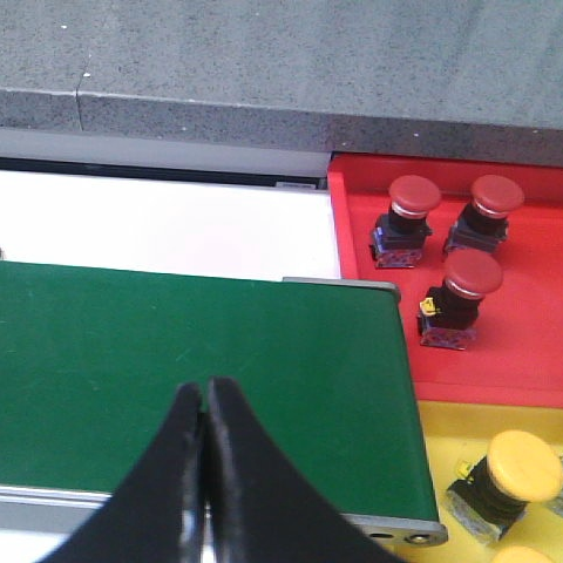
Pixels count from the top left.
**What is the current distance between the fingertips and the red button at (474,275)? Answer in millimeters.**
326 mm from the fingertips.

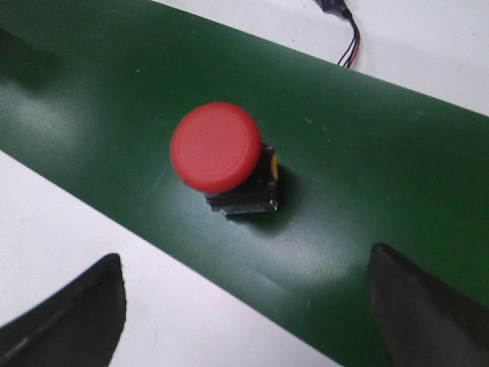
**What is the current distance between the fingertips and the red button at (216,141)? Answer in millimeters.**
59 mm from the fingertips.

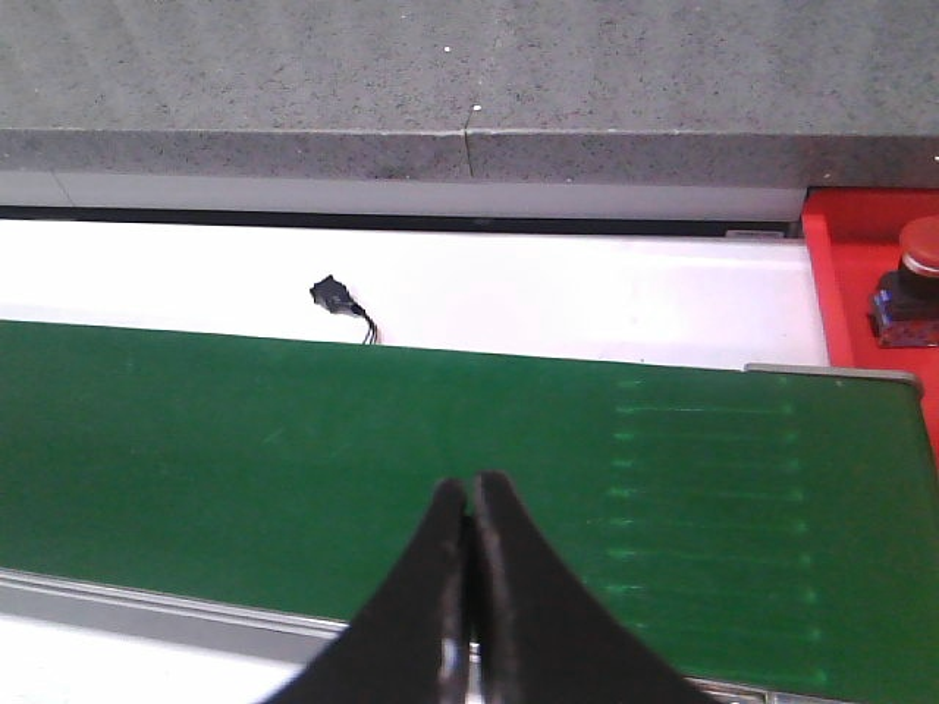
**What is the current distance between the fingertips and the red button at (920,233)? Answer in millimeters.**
375 mm from the fingertips.

